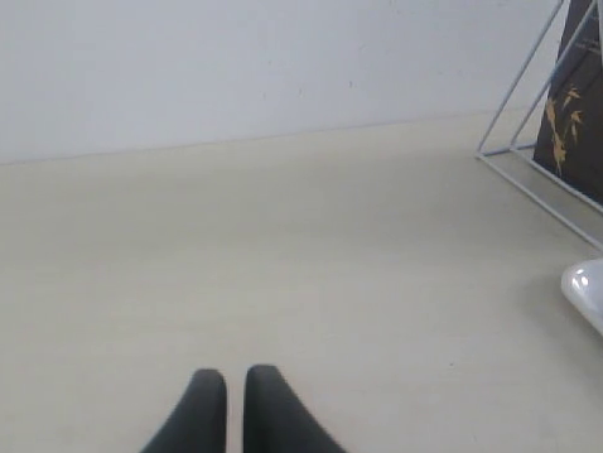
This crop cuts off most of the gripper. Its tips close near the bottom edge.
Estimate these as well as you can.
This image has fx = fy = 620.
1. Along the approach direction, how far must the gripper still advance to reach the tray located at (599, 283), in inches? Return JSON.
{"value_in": 10.9}
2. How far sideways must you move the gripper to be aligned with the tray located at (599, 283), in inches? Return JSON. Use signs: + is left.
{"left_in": -9.2}
